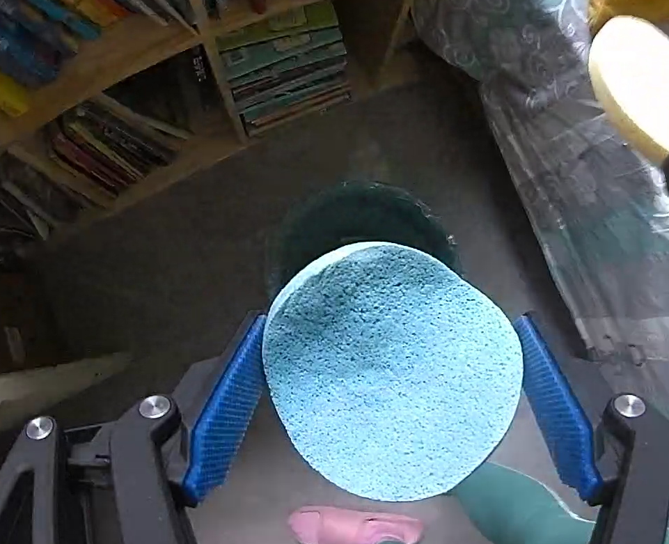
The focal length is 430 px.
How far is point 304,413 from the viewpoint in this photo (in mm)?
108

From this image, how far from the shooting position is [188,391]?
3.36 inches

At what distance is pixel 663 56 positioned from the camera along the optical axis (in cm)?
9.0

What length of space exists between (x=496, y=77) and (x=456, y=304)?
59.5cm

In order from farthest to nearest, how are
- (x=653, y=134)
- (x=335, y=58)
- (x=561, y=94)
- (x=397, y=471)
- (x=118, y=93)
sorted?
(x=335, y=58) → (x=118, y=93) → (x=561, y=94) → (x=397, y=471) → (x=653, y=134)

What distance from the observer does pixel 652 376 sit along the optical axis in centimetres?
52.0

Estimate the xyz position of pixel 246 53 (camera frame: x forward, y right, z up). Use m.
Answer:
(0.570, -0.139, 0.318)

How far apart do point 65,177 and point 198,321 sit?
1.131ft

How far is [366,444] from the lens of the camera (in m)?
0.105

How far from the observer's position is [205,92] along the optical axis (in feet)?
2.503

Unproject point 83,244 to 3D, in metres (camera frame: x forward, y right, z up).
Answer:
(0.754, -0.504, 0.039)

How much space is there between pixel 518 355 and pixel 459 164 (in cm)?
79.0

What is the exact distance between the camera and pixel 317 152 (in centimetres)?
81.0

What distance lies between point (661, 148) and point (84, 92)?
53.2cm

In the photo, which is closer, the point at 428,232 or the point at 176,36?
the point at 176,36

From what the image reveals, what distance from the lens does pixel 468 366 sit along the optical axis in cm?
10.8

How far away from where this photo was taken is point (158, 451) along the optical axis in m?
0.068

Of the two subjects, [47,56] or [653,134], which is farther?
[47,56]

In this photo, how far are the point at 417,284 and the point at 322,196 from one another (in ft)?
1.368

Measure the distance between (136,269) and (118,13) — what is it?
479 millimetres

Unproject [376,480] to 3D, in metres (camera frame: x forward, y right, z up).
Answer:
(0.101, 0.009, -0.054)

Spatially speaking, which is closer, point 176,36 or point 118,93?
point 176,36

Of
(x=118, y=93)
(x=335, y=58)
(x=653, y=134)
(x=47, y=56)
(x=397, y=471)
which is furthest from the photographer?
(x=335, y=58)
